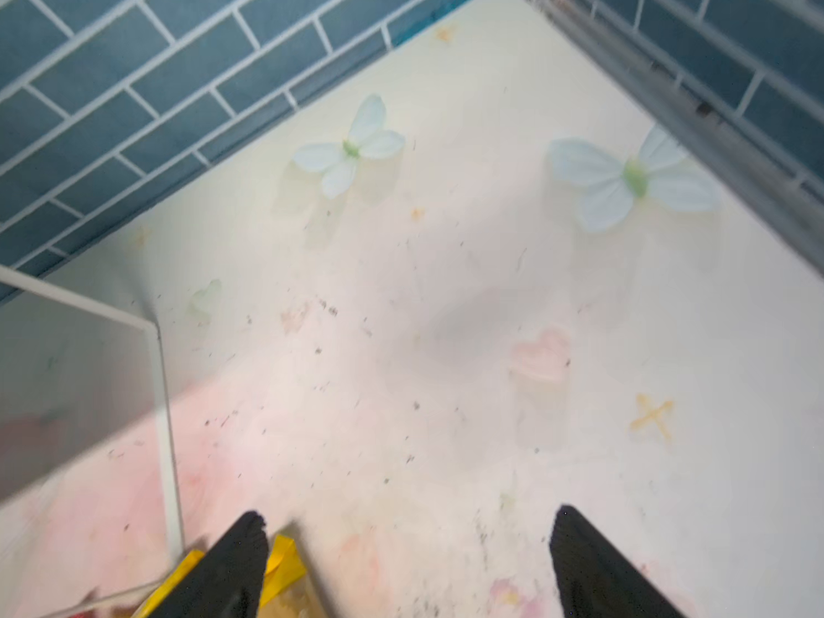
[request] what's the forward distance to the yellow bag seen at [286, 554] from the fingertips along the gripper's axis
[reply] 3.3 inches
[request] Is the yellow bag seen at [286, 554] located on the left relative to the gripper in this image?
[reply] Yes
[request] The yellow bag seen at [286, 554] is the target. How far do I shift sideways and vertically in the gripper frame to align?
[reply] Left by 2.8 inches; down by 5.8 inches
